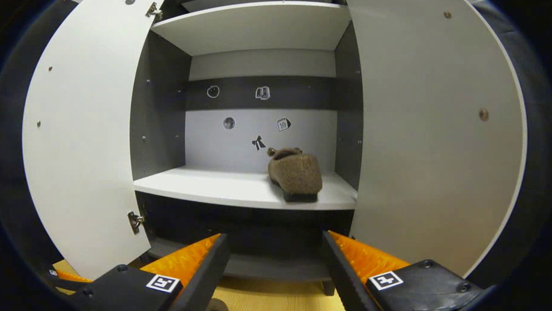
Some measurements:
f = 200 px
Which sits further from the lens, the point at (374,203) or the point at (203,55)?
Of the point at (203,55) and the point at (374,203), the more remote from the camera is the point at (203,55).
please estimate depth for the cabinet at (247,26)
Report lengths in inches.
The cabinet at (247,26) has a depth from the camera of 15.5 inches.
